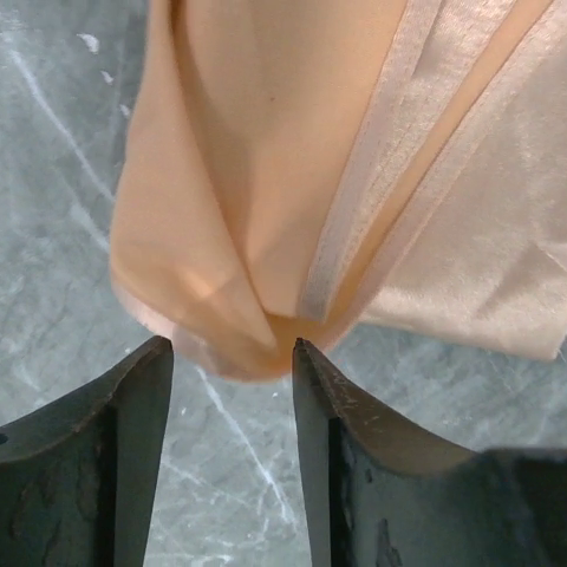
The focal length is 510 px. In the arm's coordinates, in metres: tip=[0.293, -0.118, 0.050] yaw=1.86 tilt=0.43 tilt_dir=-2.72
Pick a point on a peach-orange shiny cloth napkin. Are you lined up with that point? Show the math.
Peach-orange shiny cloth napkin: at (404, 156)
Spot straight below the gripper: (234, 326)
Error right in the image ≈ 0.049 m
Error up in the image ≈ 0.050 m
Image right, in the arm's axes = (cos(yaw), sin(yaw)) = (cos(1.86), sin(1.86)) = (-0.285, 0.958)
Image up, in the arm's axes = (-sin(yaw), cos(yaw)) = (-0.958, -0.285)
Move = error right × image right + error up × image up = 0.049 × (-0.285, 0.958) + 0.050 × (-0.958, -0.285) = (-0.062, 0.033) m
Goal = tip + move = (0.293, -0.118) + (-0.062, 0.033) = (0.231, -0.085) m
Length of the move = √((-0.062)² + 0.033²) = 0.070 m
Lined up (within 0.02 m)? 0.070 ≥ 0.02, so no
